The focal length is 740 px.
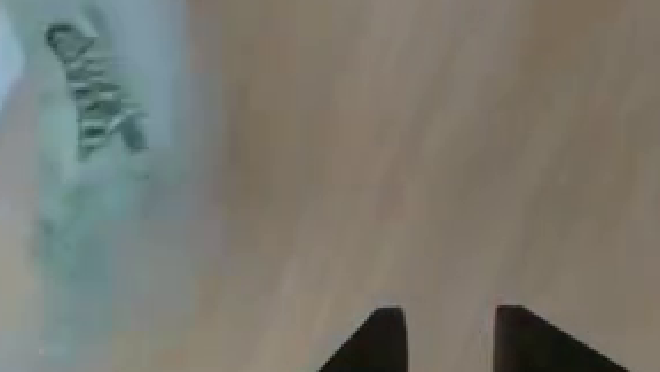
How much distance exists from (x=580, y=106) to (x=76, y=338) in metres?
0.132

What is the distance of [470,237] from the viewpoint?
0.525 feet

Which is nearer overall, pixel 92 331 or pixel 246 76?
pixel 246 76

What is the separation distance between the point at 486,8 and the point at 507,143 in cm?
2.8

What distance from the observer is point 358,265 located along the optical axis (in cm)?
16.7

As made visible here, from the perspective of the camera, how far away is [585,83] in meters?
0.147

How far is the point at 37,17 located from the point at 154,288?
66mm

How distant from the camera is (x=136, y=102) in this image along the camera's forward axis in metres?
0.168

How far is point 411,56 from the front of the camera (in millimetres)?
153

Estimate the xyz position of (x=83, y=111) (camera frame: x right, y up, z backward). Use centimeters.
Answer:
(-5.5, 1.7, -17.1)

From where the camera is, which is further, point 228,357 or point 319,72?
point 228,357

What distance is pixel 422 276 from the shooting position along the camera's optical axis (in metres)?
0.165

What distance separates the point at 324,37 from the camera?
0.156 m

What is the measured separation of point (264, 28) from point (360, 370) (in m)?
0.094

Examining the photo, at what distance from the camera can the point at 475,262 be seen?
0.529 feet

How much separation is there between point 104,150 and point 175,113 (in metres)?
0.020

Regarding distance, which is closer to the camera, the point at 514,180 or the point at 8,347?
the point at 514,180

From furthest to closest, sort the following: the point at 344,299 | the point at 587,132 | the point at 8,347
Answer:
the point at 8,347 → the point at 344,299 → the point at 587,132

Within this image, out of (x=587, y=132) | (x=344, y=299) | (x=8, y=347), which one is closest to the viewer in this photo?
(x=587, y=132)

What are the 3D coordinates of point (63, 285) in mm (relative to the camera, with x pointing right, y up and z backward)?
(-65, -24, -184)

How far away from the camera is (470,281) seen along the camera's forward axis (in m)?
0.163

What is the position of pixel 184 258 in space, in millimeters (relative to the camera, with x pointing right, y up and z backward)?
(-34, -17, -175)

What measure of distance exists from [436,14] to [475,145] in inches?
1.11
